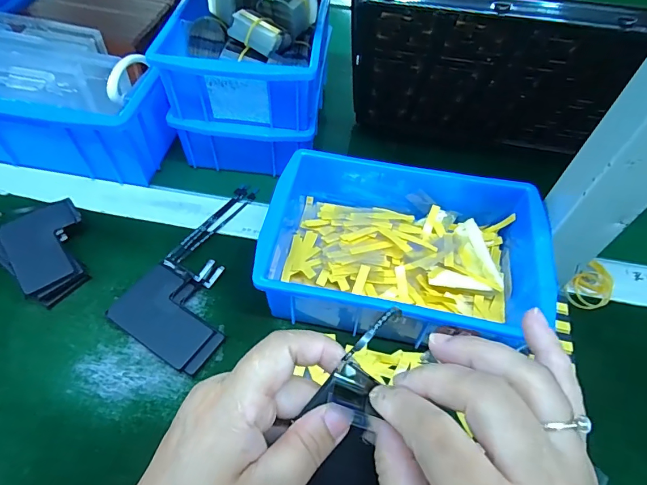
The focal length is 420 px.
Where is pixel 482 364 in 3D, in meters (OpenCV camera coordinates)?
(0.065, 0.049, 0.170)

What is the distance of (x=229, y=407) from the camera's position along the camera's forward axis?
165 millimetres

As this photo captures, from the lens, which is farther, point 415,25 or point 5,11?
point 5,11

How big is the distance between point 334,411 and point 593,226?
8.84 inches

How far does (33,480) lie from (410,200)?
1.092 feet

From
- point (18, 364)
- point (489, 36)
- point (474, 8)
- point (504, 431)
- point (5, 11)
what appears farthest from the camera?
point (5, 11)

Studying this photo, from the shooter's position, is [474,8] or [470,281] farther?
[470,281]

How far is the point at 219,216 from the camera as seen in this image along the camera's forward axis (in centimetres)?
38.4

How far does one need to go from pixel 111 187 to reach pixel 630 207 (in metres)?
0.420

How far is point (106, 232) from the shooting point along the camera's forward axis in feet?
1.210

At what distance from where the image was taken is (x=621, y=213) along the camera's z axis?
0.275m

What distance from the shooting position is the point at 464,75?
32.4 centimetres

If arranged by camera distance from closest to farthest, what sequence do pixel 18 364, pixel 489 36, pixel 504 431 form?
pixel 504 431 → pixel 489 36 → pixel 18 364

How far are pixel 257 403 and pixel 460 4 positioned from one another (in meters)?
0.232

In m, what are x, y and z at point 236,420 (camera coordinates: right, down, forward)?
(-0.034, 0.069, 0.163)

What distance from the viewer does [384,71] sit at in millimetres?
347

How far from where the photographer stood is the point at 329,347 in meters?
0.193

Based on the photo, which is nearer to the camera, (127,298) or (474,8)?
(474,8)

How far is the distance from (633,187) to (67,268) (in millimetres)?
396

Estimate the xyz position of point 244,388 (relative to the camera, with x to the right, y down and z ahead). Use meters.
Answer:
(-0.032, 0.059, 0.169)

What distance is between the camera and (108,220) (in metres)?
0.377

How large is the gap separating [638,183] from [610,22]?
9.4 cm

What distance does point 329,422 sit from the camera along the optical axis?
186 mm
